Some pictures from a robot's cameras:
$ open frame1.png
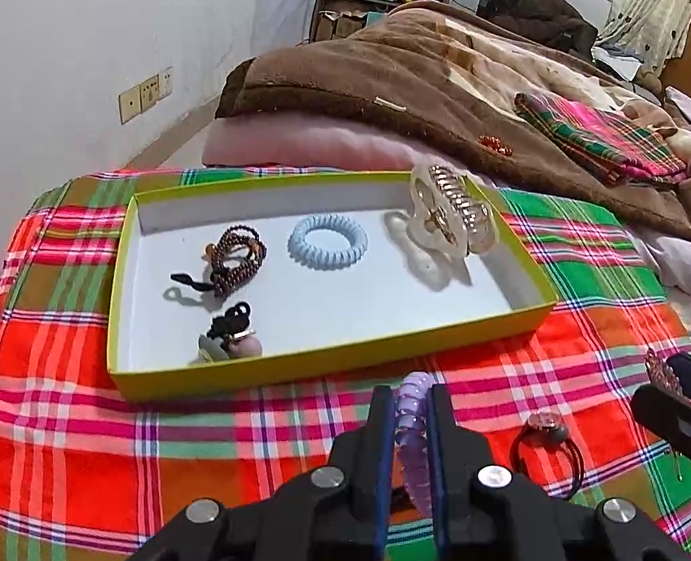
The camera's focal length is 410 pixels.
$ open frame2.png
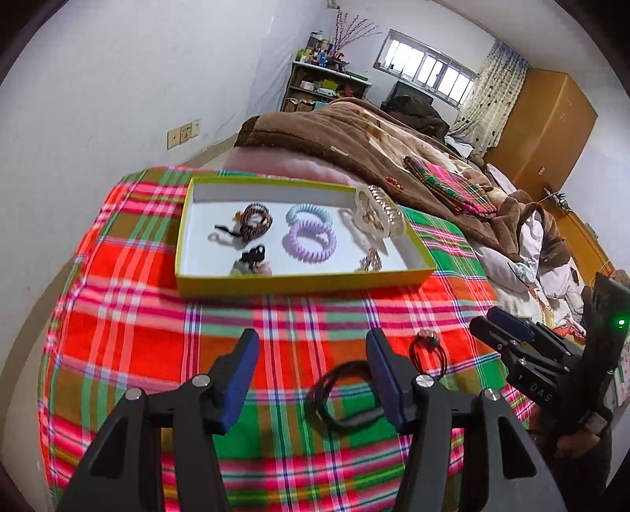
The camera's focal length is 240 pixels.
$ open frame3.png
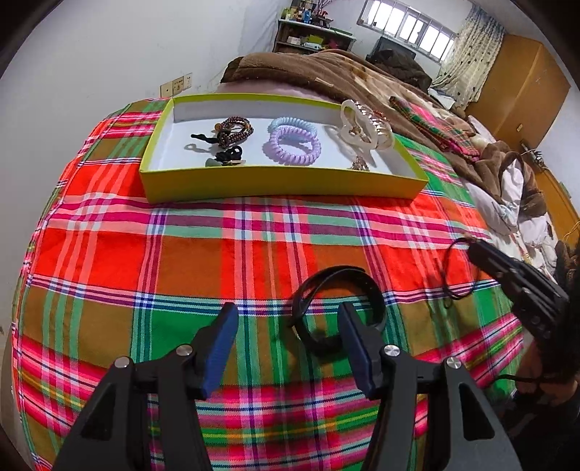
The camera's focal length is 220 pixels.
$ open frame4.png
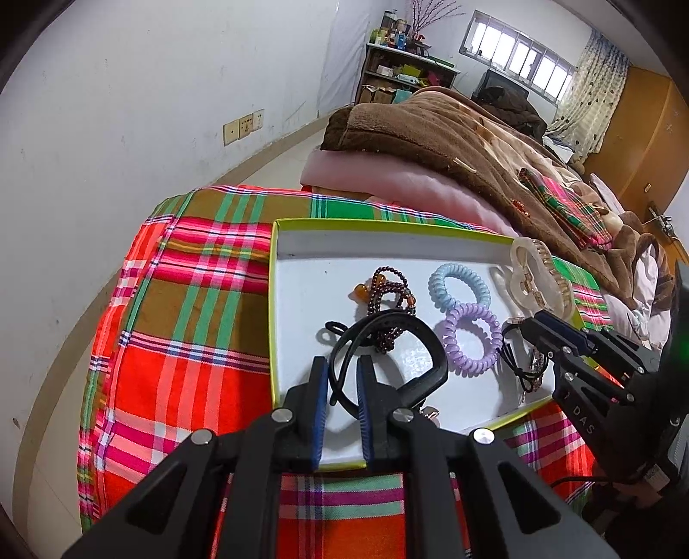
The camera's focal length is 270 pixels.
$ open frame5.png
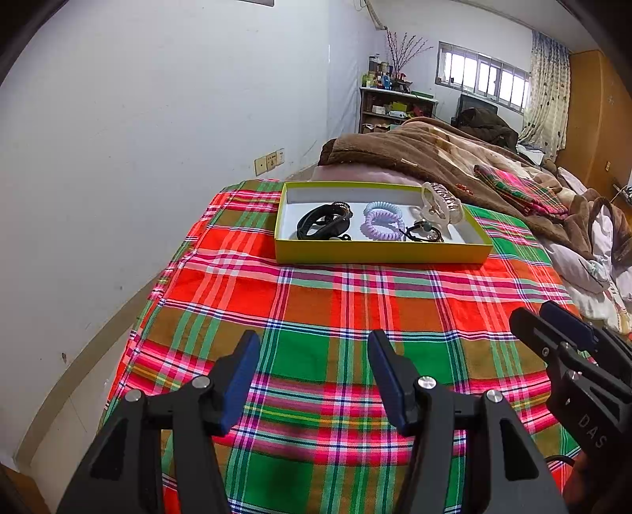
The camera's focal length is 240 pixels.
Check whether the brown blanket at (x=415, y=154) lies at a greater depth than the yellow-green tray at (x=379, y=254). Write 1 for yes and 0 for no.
1

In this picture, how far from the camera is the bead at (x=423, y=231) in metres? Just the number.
0.311

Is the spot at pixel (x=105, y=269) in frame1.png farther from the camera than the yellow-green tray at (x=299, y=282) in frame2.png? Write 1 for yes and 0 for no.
1

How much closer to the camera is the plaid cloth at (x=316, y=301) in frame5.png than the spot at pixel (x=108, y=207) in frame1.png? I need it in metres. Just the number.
0.067

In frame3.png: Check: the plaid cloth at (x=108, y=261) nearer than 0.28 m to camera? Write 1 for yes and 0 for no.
1

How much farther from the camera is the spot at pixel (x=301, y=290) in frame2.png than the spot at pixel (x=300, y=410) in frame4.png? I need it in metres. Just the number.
0.134

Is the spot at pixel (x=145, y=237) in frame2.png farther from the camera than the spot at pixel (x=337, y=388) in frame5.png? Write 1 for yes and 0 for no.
1

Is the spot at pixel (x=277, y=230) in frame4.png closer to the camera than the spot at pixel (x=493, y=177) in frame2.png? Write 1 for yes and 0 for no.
1

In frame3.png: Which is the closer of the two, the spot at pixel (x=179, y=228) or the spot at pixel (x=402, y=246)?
spot at pixel (x=179, y=228)

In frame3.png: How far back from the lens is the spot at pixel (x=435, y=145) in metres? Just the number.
0.454

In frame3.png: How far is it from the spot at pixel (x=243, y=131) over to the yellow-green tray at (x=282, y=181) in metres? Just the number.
0.094

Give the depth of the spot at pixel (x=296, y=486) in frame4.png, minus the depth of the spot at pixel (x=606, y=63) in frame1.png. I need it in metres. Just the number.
-1.670

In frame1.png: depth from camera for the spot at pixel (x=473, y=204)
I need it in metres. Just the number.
0.282

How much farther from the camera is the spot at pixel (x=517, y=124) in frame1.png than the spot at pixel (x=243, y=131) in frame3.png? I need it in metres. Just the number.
0.407

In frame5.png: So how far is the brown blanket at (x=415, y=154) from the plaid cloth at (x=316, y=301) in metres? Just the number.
0.530

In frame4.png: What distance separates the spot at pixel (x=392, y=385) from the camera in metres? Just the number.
0.151

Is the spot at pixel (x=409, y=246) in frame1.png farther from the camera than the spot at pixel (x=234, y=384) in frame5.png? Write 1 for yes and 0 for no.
1

